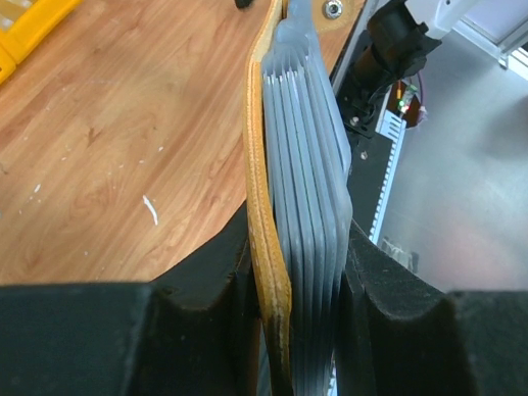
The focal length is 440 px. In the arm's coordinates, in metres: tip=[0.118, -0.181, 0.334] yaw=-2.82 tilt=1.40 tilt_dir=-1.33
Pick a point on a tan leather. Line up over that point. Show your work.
Tan leather: pixel (268, 258)
Going straight down, the gripper lands at: (164, 330)
Gap right in the picture: about -0.028 m (measured in the arm's xy plane; from this camera angle, the point appears right of the landing spot)
Gap up in the picture: about -0.034 m (measured in the arm's xy plane; from this camera angle, the point appears above the landing spot)
Picture right, in the arm's axes = (cos(yaw), sin(yaw)) = (cos(-2.82), sin(-2.82)) = (-0.949, -0.316)
Picture up, in the arm's axes = (-sin(yaw), cos(yaw)) = (0.316, -0.949)
Move = gap right * picture right + gap up * picture up = -0.028 * (-0.949, -0.316) + (-0.034) * (0.316, -0.949) = (0.016, 0.041) m
Target = tip + move = (0.118, -0.181) + (0.016, 0.041) = (0.134, -0.140) m
Distance to move = sqrt(0.016^2 + 0.041^2) = 0.044 m
Lined up before moving (within 0.02 m)? 0.044 >= 0.02, so no
